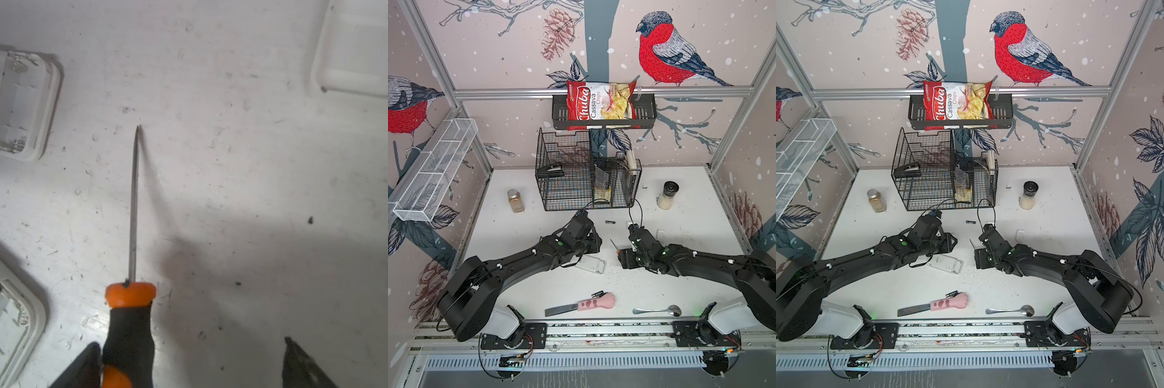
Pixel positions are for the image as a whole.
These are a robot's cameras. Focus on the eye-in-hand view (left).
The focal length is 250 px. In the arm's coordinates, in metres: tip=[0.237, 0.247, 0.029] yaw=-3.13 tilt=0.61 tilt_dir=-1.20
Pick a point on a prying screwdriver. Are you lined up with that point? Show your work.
Prying screwdriver: pixel (128, 332)
Going straight down, the gripper lands at: (201, 334)
Error right in the picture ≈ -0.020 m
Error up in the picture ≈ 0.009 m
Picture right, in the arm's axes = (cos(yaw), sin(yaw)) = (cos(-3.13), sin(-3.13)) = (-1.000, -0.012)
Picture up, in the arm's axes = (-sin(yaw), cos(yaw)) = (0.012, -1.000)
Move = error right × picture right + error up × picture up = -0.020 × (-1.000, -0.012) + 0.009 × (0.012, -1.000) = (0.020, -0.009) m
Target = tip + move = (0.237, 0.247) + (0.020, -0.009) = (0.257, 0.238) m
Distance to move = √(0.020² + (-0.009)²) = 0.022 m
Lined up (within 0.02 m)? 0.022 ≥ 0.02, so no
